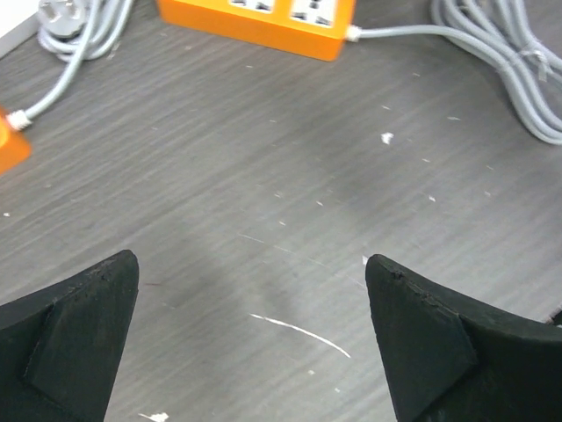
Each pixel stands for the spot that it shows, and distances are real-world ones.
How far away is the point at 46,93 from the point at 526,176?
407 mm

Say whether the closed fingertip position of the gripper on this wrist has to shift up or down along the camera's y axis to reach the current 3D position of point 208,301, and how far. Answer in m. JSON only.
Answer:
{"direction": "down", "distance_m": 0.049}

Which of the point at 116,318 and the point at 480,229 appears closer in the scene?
the point at 116,318

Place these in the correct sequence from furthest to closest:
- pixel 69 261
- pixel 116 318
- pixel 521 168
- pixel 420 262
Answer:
pixel 521 168 → pixel 420 262 → pixel 69 261 → pixel 116 318

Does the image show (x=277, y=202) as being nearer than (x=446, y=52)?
Yes

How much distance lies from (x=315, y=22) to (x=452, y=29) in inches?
4.86

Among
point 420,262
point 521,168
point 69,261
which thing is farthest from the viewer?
point 521,168

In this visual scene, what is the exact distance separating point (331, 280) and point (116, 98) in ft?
0.74

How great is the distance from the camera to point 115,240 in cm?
28.0

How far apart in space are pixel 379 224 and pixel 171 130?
0.603 ft

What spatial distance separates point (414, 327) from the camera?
4.09 inches

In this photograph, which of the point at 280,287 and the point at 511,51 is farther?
the point at 511,51

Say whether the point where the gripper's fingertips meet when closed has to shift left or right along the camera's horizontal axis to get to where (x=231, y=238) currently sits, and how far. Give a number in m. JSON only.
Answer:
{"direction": "left", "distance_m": 0.027}

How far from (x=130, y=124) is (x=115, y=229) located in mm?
86

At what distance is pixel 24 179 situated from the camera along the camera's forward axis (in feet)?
0.91

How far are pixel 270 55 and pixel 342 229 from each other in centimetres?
16.0

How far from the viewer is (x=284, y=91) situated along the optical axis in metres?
0.32

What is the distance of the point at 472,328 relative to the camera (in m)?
0.08

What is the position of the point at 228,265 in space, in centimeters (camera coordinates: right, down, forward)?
(-4.0, 4.2, 28.8)

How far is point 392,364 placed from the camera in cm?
12.0

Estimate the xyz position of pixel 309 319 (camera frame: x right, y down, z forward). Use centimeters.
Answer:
(2.1, 8.2, 28.8)

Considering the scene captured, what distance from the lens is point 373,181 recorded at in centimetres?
31.7

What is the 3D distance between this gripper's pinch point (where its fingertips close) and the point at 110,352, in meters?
0.06

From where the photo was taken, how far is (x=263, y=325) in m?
0.28

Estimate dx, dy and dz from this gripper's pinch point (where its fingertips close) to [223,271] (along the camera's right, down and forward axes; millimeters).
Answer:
(-32, 27, 138)

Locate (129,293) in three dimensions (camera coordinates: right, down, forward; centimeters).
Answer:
(-5.5, 3.0, 13.3)

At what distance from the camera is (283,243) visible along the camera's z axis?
297 mm
